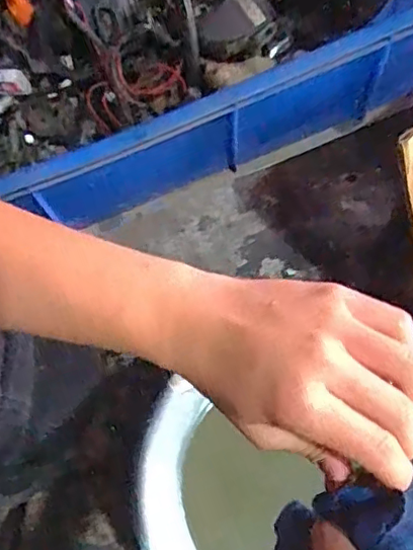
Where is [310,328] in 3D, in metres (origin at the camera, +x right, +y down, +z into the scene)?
(0.048, 0.025, 0.266)

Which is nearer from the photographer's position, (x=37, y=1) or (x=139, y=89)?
(x=139, y=89)

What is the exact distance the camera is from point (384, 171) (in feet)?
2.886

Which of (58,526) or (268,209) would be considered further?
(268,209)

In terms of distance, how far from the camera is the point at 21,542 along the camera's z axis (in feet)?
2.442

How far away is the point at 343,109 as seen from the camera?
2.202ft

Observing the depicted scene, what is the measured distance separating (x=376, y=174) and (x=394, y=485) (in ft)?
2.273

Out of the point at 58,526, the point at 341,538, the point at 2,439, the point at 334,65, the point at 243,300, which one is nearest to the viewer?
the point at 341,538

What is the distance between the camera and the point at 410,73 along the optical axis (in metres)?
0.655

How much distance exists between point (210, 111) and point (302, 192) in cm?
37.7

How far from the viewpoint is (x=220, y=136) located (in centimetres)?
60.2

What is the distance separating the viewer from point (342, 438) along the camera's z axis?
0.821ft

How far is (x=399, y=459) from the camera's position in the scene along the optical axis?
9.84 inches

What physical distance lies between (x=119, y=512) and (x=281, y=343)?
59.9cm

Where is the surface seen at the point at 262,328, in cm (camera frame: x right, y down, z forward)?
(2.7, 2.6, 27.3)

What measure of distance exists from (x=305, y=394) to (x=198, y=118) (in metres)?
0.361

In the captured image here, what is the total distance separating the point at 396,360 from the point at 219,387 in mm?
86

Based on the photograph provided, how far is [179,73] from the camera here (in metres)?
0.593

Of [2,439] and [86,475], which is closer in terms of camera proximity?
[2,439]

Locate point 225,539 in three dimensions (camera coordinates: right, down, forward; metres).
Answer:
(0.022, 0.317, 0.674)

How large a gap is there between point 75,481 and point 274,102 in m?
0.536

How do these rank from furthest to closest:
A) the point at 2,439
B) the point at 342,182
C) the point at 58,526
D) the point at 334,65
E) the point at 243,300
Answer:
the point at 342,182, the point at 58,526, the point at 2,439, the point at 334,65, the point at 243,300

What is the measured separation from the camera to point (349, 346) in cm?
26.4
